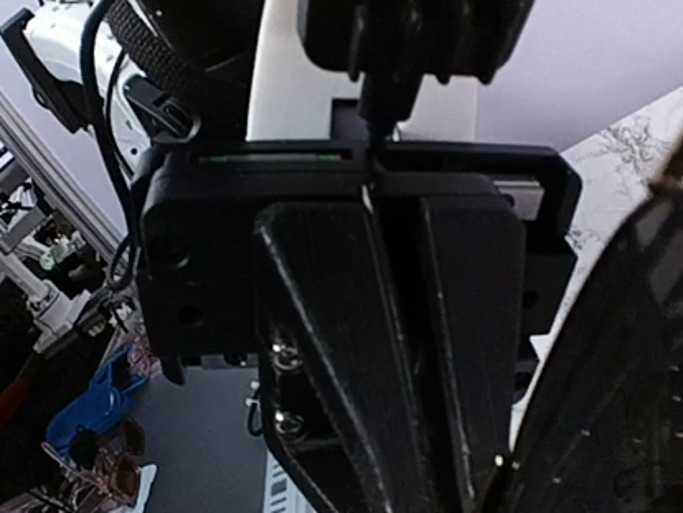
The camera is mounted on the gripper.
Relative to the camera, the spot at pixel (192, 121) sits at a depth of 23.0 centimetres.
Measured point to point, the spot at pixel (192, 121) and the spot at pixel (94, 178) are 55.7 centimetres apart.
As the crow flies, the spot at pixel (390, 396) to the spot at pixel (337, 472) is 3.5 centimetres.
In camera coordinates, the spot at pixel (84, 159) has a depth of 70.1 centimetres.
